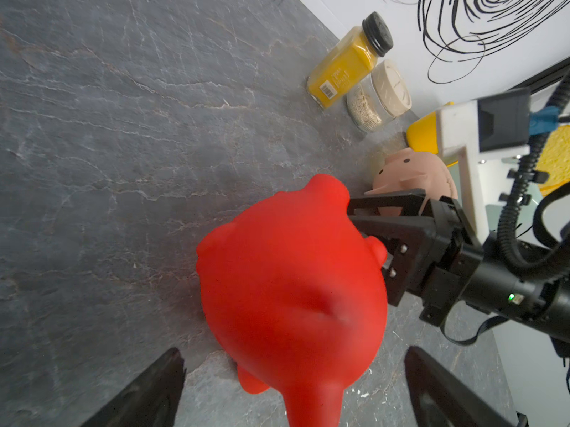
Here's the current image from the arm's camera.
Between the beige lid at (382, 94) and the yellow spice bottle at (345, 63), the one lying at greater depth is the beige lid.
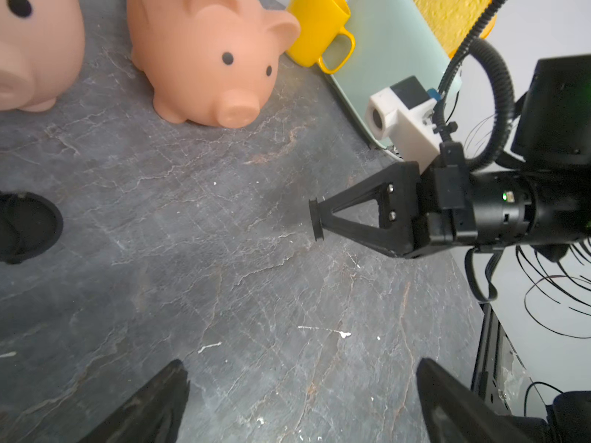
Between the black round plug at (8, 226) and pixel (200, 270), the one lying at greater depth is pixel (200, 270).
